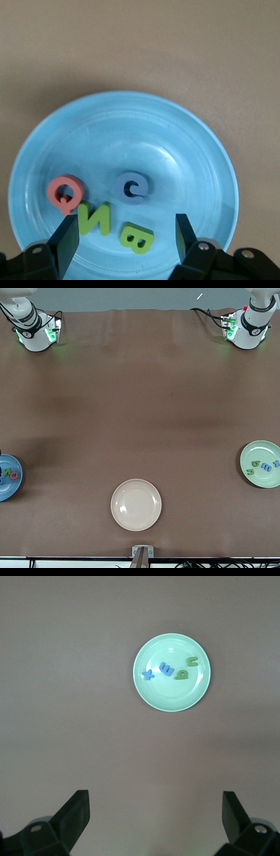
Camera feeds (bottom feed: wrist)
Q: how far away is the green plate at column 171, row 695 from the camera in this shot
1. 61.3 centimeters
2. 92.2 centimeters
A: 1.
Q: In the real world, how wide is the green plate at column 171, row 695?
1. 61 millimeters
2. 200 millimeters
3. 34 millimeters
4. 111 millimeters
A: 2.
